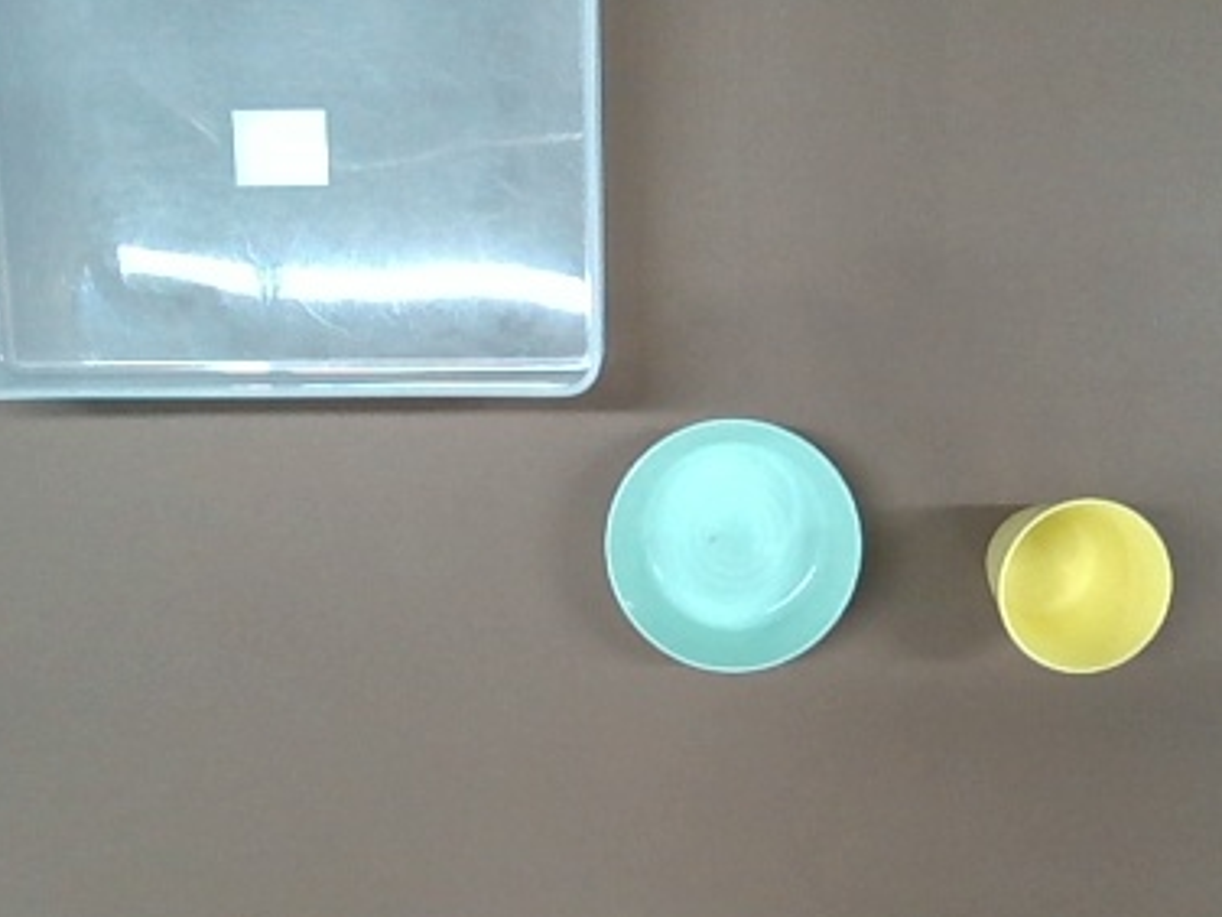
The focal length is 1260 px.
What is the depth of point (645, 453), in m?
0.623
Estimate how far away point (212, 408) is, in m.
0.620
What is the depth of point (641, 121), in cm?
60.1
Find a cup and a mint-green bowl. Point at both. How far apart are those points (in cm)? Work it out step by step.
Cup: pixel (1080, 567), depth ≈ 62.0 cm
Mint-green bowl: pixel (732, 525), depth ≈ 63.0 cm
Difference across the image ≈ 17.2 cm
Depth difference = 63.0 − 62.0 = 1.0 cm
Total distance = √(difference across the image² + depth difference²) = √(17.2² + 1.0²) = 17.2 cm
